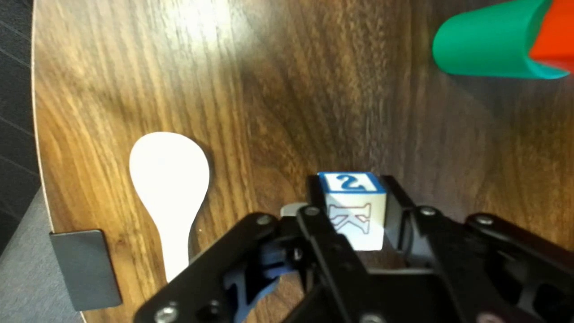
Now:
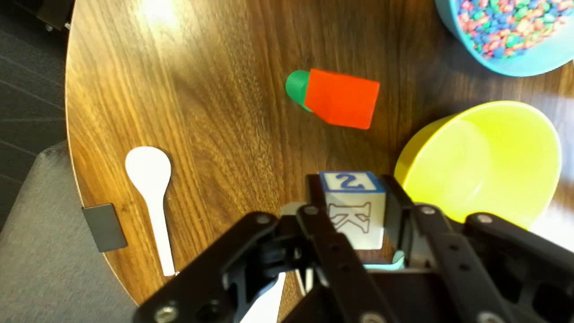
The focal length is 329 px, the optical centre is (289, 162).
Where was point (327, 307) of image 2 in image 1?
on the gripper
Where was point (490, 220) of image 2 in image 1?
on the gripper
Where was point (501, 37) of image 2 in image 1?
out of view
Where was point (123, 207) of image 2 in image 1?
[120, 238]
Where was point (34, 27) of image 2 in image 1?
hidden
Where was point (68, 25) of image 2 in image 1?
hidden
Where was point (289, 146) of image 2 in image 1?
[418, 157]
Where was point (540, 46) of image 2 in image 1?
out of view
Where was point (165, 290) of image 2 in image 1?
on the gripper
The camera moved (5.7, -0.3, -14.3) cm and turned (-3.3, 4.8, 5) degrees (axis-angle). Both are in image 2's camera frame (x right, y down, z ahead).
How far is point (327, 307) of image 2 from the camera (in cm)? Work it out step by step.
In image 1: it moves with the camera, so can't triangulate
Estimated depth ~ 8.2 cm
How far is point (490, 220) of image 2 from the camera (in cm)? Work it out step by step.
In image 1: it moves with the camera, so can't triangulate
Estimated depth ~ 11.9 cm
